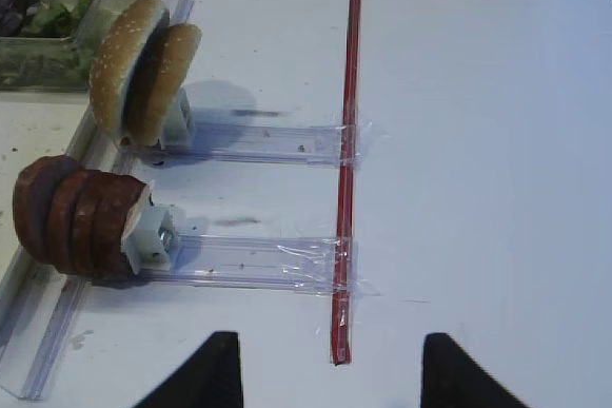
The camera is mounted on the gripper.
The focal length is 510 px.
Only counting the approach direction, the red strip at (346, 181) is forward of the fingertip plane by 27 cm.
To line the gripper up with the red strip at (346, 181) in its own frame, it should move 1 cm to the right and 3 cm down.
